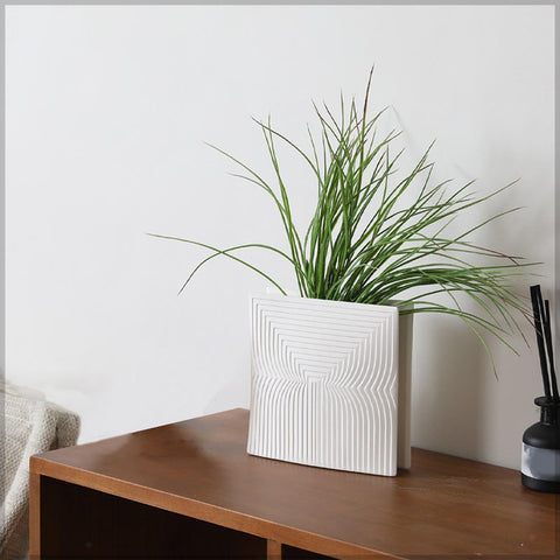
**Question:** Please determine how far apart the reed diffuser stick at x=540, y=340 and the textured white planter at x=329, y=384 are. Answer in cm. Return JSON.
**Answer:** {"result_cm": 25.4}

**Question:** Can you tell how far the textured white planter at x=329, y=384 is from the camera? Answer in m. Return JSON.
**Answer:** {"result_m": 1.450}

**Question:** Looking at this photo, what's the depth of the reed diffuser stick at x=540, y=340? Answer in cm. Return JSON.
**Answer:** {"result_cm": 139.6}

